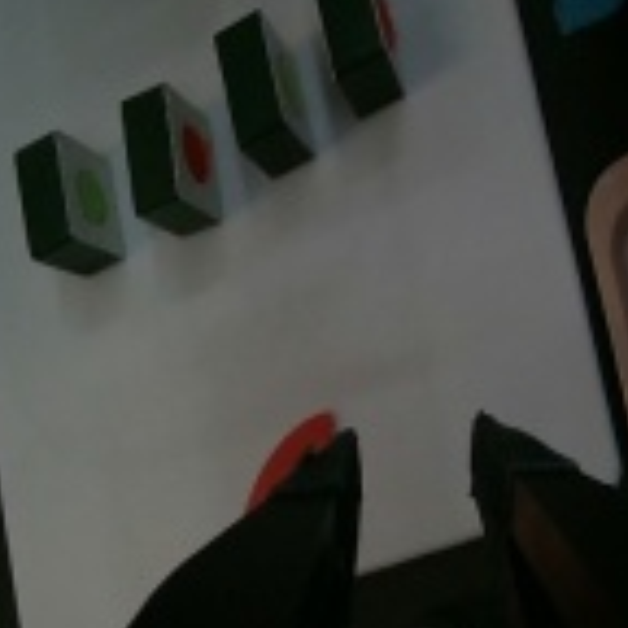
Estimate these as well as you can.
**distance camera the surface at (516, 202)
Report lengths in centimeters.**
26.0

**I'm wondering how far the surface at (119, 329) is from the surface at (276, 58). Report lengths in centimeters.**
11.5

**Depth estimate for the surface at (285, 259), please. Report lengths in centimeters.**
29.0

**Give the depth of the surface at (119, 329) relative to the camera. Report lengths in centimeters.**
31.4

**If I'm looking through this camera, how far away is the surface at (525, 194)? Report lengths in centimeters.**
26.0

**Distance from camera to the surface at (407, 525): does it exceed 10 centimetres?**
Yes.

**please estimate depth for the surface at (486, 333)
Report lengths in centimeters.**
25.9

